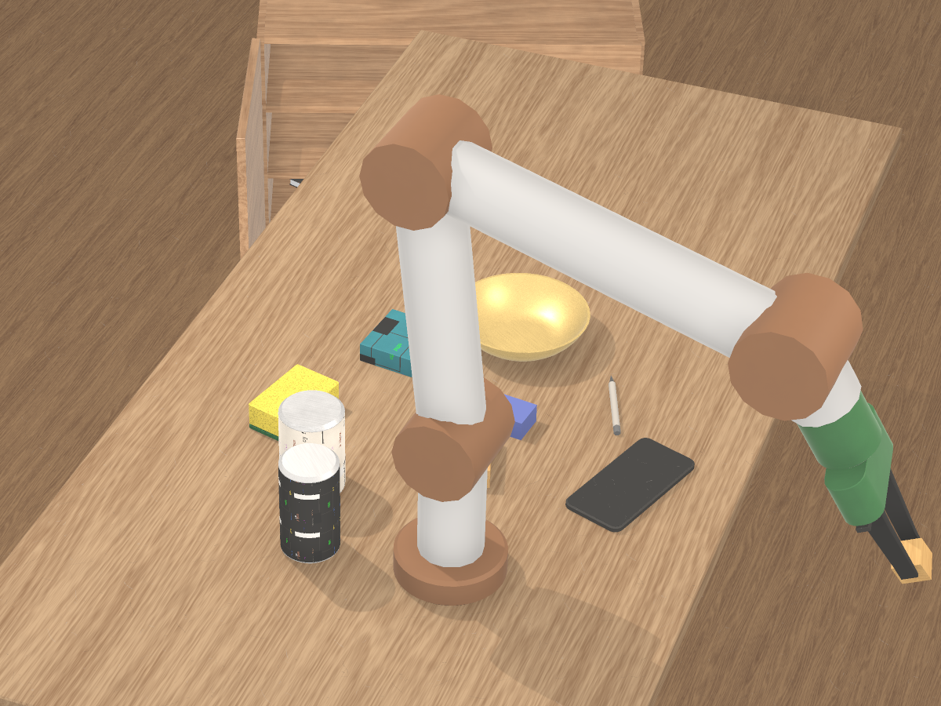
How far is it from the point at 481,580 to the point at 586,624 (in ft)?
0.401

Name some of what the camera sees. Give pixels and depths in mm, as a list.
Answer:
- phone (630, 485): 2889 mm
- bowl (528, 316): 3153 mm

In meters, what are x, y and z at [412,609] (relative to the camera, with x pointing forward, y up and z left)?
(2.724, -0.275, 0.063)

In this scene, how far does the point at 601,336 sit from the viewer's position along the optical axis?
3.132 m

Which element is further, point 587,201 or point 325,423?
point 325,423

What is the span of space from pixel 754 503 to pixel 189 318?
1.121 meters

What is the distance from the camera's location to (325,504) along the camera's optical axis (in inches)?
107.54

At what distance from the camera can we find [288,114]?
14.807 ft

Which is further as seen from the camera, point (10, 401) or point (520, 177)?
point (10, 401)

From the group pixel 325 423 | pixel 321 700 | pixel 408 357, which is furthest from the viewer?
pixel 408 357

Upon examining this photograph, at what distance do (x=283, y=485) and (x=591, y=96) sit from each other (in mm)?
1070

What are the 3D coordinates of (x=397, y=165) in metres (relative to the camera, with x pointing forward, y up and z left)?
(2.433, 0.179, 0.070)

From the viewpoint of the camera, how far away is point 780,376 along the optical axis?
2.283 m

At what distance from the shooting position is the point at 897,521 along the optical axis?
8.169ft

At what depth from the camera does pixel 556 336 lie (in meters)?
3.120

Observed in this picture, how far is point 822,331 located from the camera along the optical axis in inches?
89.62

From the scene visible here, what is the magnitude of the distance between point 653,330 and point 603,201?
0.294 m

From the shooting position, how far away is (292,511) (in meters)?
2.736
